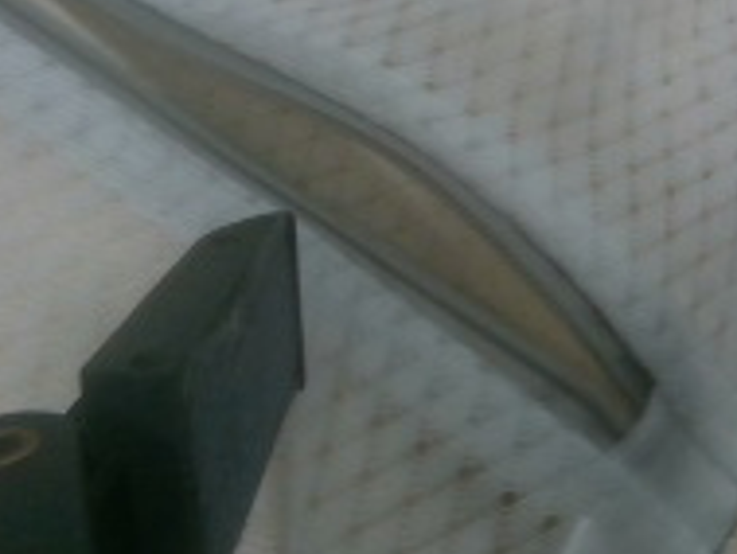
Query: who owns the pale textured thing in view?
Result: i can't tell who owns it from a photo.
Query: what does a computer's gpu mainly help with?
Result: graphics and parallel computing
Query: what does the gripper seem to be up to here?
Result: it looks like it's working at a long slit in a pale textured item, maybe to open or close it, though the photo alone can't confirm that.
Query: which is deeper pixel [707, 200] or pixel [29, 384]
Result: Pixel [707, 200].
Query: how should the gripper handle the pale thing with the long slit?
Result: pinch it gently near the edge of the slit and pull slowly so the material doesn't snag or tear.
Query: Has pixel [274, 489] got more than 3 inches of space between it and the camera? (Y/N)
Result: Y.
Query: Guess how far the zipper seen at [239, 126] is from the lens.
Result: 4.4 inches.
